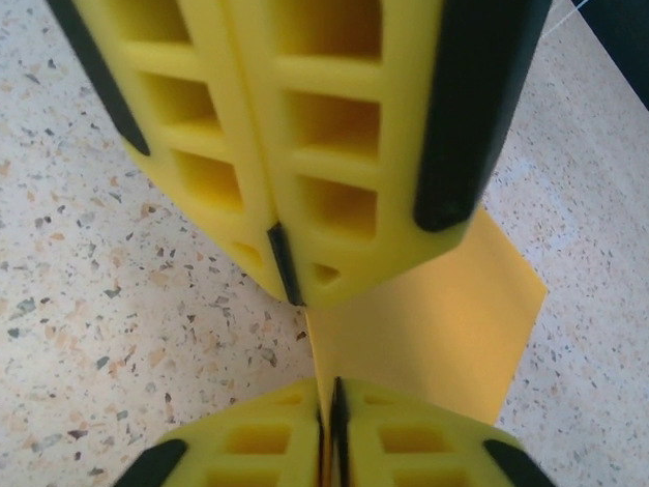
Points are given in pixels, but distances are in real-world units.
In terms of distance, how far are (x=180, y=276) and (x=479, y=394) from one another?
0.360 ft

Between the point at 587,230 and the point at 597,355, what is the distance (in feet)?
0.266

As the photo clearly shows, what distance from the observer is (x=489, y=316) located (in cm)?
16.1

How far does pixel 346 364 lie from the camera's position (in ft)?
0.380

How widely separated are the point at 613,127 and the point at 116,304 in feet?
1.279

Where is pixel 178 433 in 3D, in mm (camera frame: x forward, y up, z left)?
(65, -31, 24)

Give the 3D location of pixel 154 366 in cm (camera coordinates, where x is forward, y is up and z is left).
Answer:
(10.0, -3.0, 4.2)

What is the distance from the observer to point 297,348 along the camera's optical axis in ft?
0.394

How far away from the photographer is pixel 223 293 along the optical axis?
115 mm

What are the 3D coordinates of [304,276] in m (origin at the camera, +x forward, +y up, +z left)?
(0.064, -0.005, 0.003)

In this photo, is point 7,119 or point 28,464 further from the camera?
point 7,119

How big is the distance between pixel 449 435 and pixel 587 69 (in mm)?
410

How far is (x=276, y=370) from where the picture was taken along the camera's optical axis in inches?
4.50

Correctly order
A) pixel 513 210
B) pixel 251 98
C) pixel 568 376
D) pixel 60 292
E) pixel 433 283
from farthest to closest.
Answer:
1. pixel 513 210
2. pixel 568 376
3. pixel 433 283
4. pixel 60 292
5. pixel 251 98

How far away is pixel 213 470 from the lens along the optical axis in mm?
57

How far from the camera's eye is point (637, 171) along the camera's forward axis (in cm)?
32.2

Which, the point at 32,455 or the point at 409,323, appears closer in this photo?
the point at 32,455

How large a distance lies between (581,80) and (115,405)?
1.321 feet

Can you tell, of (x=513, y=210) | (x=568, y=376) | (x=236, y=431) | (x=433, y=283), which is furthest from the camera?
(x=513, y=210)

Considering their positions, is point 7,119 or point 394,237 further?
point 7,119

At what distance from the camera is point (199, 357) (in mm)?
105

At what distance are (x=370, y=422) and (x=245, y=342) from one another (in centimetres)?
5.4

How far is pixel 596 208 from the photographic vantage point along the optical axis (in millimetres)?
258
